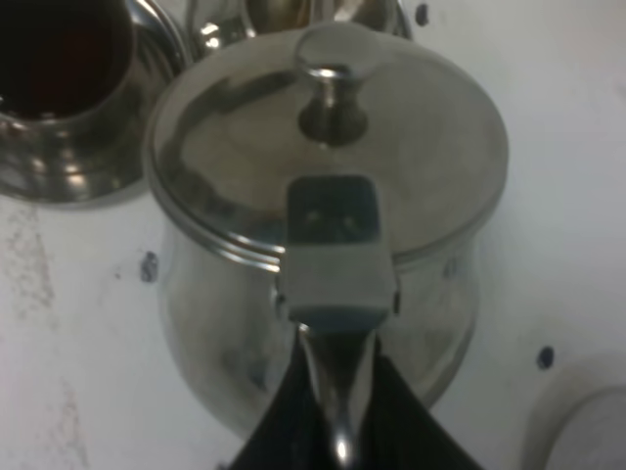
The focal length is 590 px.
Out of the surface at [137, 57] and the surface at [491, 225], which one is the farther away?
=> The surface at [491, 225].
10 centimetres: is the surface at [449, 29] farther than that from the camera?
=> Yes.
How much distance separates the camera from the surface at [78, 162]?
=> 21.5 centimetres.
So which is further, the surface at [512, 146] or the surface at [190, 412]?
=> The surface at [512, 146].
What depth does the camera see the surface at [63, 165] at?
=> 21.4 centimetres.
